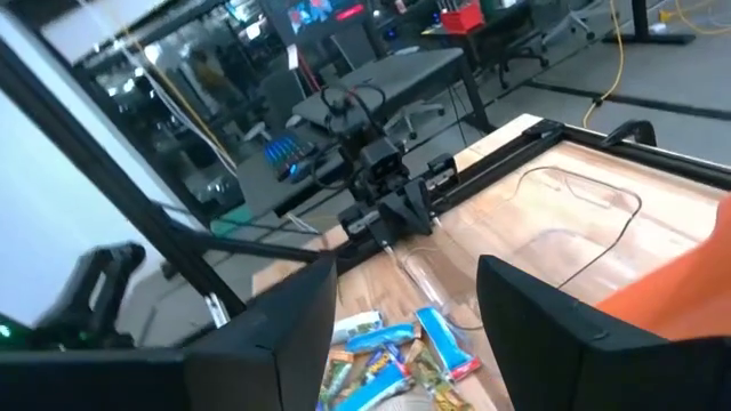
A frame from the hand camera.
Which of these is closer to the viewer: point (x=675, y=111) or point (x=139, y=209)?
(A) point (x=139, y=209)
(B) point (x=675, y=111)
(A) point (x=139, y=209)
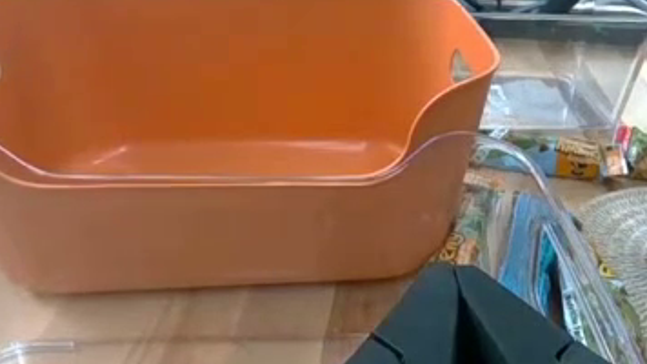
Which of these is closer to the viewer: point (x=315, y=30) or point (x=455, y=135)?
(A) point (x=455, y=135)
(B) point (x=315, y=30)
(A) point (x=455, y=135)
